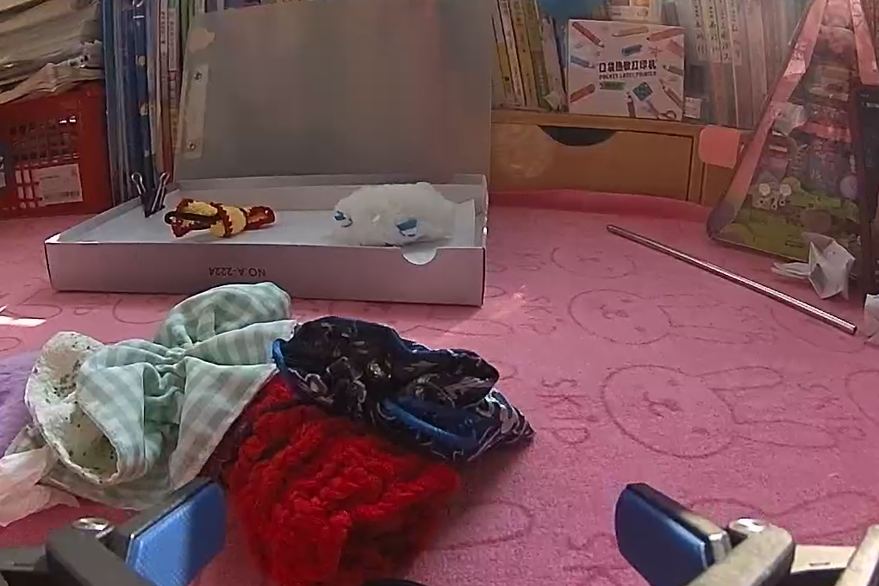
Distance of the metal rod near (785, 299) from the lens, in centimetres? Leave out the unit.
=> 38
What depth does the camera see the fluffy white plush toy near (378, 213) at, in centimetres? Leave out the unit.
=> 45
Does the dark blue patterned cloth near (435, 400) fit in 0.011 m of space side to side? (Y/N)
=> N
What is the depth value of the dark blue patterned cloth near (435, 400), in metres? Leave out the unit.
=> 0.18
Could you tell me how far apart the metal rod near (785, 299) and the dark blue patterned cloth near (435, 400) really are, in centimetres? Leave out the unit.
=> 31
